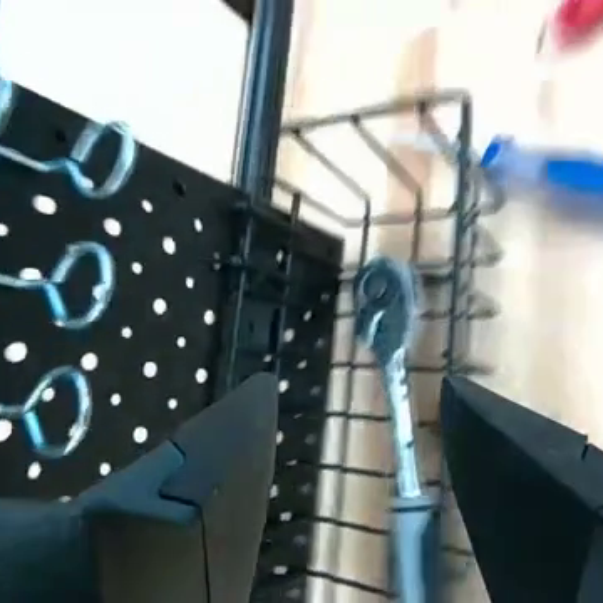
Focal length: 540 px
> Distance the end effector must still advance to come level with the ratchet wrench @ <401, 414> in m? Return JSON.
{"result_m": 0.12}
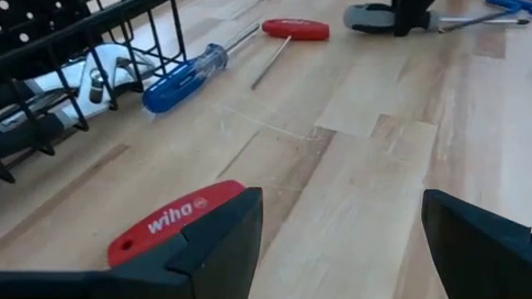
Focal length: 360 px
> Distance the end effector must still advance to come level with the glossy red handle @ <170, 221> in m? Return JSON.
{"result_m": 0.07}
